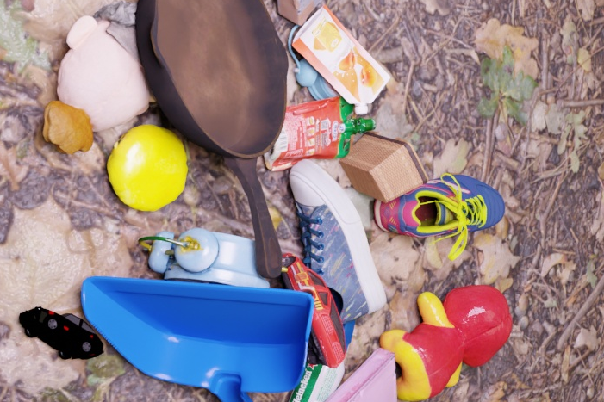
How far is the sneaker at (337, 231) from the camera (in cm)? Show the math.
Opposite edges: (303, 160), (357, 319)
Physical size across the line of sight ≈ 21.0 cm
Size in the image = sqrt((357 - 303)^2 + (319 - 160)^2) = 168 px
Focal length ≈ 790 px
Distance from the camera = focal length * physical size / size in the image = 790 * 21.0 / 168 = 98.8 cm
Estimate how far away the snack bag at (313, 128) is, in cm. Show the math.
Opposite edges: (273, 145), (375, 125)
Physical size across the line of sight ≈ 12.7 cm
Size in the image = sqrt((375 - 273)^2 + (145 - 125)^2) = 104 px
Distance from the camera = focal length * physical size / size in the image = 790 * 12.7 / 104 = 96.5 cm
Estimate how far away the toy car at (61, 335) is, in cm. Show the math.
Opposite edges: (28, 309), (99, 355)
Physical size across the line of sight ≈ 8.8 cm
Size in the image = sqrt((99 - 28)^2 + (355 - 309)^2) = 85 px
Distance from the camera = focal length * physical size / size in the image = 790 * 8.8 / 85 = 81.8 cm
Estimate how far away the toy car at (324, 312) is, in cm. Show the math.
Opposite edges: (296, 255), (330, 368)
Physical size across the line of sight ≈ 13.7 cm
Size in the image = sqrt((330 - 296)^2 + (368 - 255)^2) = 118 px
Distance from the camera = focal length * physical size / size in the image = 790 * 13.7 / 118 = 91.7 cm
